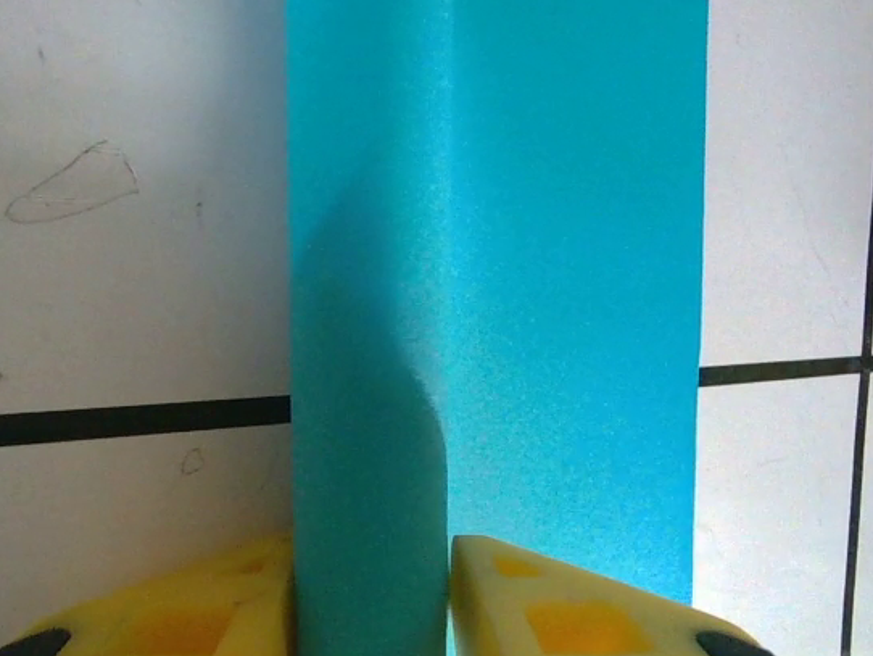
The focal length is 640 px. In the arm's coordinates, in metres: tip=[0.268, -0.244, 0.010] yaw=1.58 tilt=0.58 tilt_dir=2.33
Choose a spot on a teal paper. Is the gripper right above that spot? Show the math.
Teal paper: at (496, 107)
Going straight down, the gripper lands at: (377, 564)
Gap right in the image ≈ 0.022 m
Gap up in the image ≈ 0.069 m
Image right, in the arm's axes = (cos(yaw), sin(yaw)) = (cos(1.58), sin(1.58)) = (-0.009, 1.000)
Image up, in the arm's axes = (-sin(yaw), cos(yaw)) = (-1.000, -0.009)
Move = gap right × image right + gap up × image up = 0.022 × (-0.009, 1.000) + 0.069 × (-1.000, -0.009) = (-0.069, 0.021) m
Target = tip + move = (0.268, -0.244) + (-0.069, 0.021) = (0.199, -0.223) m
Distance to move = √((-0.069)² + 0.021²) = 0.072 m
Lined up (within 0.02 m)? 0.072 ≥ 0.02, so no
